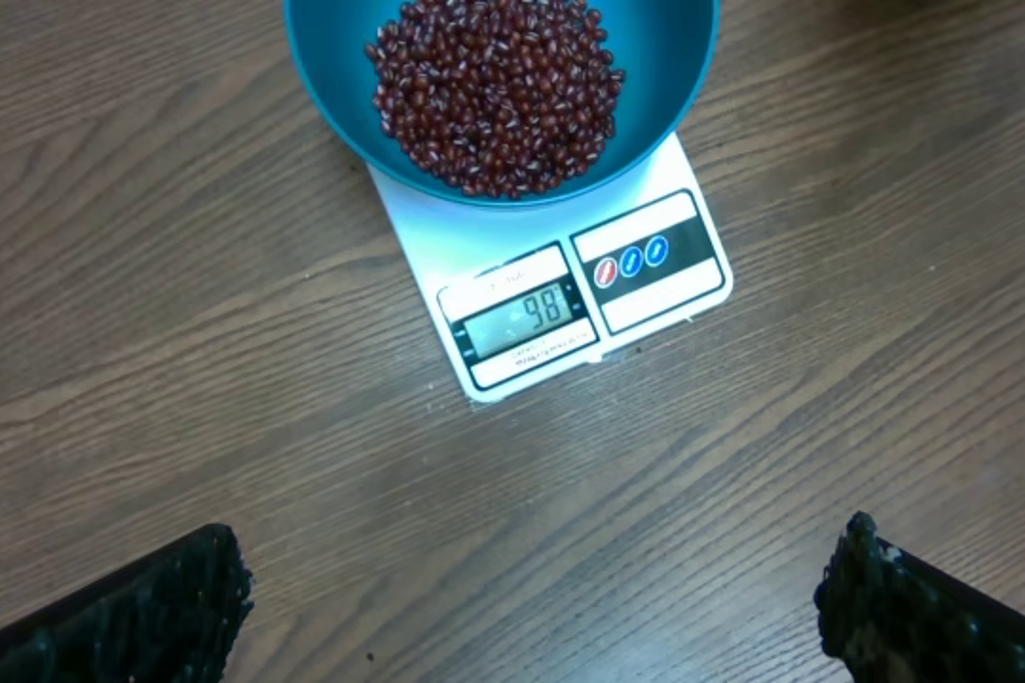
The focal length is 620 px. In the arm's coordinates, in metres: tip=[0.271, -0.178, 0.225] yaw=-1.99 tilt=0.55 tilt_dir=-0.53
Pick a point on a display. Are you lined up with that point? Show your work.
Display: at (517, 315)
Where the gripper would land: (514, 445)
Offset right in the image ≈ 0.000 m
Offset up in the image ≈ 0.067 m
Image right, in the arm's axes = (cos(yaw), sin(yaw)) = (cos(-1.99), sin(-1.99)) = (-0.407, -0.913)
Image up, in the arm's axes = (-sin(yaw), cos(yaw)) = (0.913, -0.407)
Move = offset right × image right + offset up × image up = 0.000 × (-0.407, -0.913) + 0.067 × (0.913, -0.407) = (0.061, -0.027) m
Goal = tip + move = (0.271, -0.178) + (0.061, -0.027) = (0.332, -0.205) m
Distance to move = √(0.061² + (-0.027)²) = 0.067 m
Lined up (within 0.02 m)? 0.067 ≥ 0.02, so no
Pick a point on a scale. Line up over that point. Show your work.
Scale: at (688, 268)
Where the gripper would land: (514, 445)
Offset right in the image ≈ 0.089 m
Offset up in the image ≈ 0.093 m
Image right, in the arm's axes = (cos(yaw), sin(yaw)) = (cos(-1.99), sin(-1.99)) = (-0.407, -0.913)
Image up, in the arm's axes = (-sin(yaw), cos(yaw)) = (0.913, -0.407)
Move = offset right × image right + offset up × image up = 0.089 × (-0.407, -0.913) + 0.093 × (0.913, -0.407) = (0.049, -0.119) m
Goal = tip + move = (0.271, -0.178) + (0.049, -0.119) = (0.320, -0.297) m
Distance to move = √(0.049² + (-0.119)²) = 0.129 m
Already lined up (within 0.02 m)? 0.129 ≥ 0.02, so no
